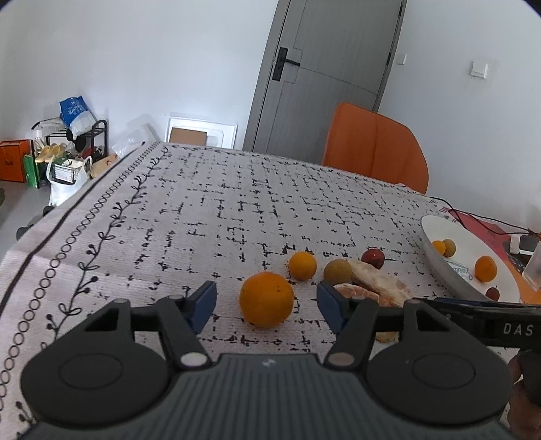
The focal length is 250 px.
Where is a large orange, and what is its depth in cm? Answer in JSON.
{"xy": [266, 299], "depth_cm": 15.4}
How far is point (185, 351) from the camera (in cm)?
6.1
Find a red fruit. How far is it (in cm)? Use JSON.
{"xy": [373, 258], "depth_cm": 24.2}
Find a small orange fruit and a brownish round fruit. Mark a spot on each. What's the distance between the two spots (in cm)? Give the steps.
Small orange fruit: at (302, 265), depth: about 21.3 cm
Brownish round fruit: at (337, 269), depth: about 21.3 cm
Difference in the image plane: about 3.2 cm
Depth difference = 21.3 - 21.3 = 0.0 cm
Straight-line distance = sqrt(difference in the image plane^2 + depth difference^2) = sqrt(3.2^2 + 0.0^2) = 3.2 cm
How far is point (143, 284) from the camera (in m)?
0.17
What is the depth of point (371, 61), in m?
1.39
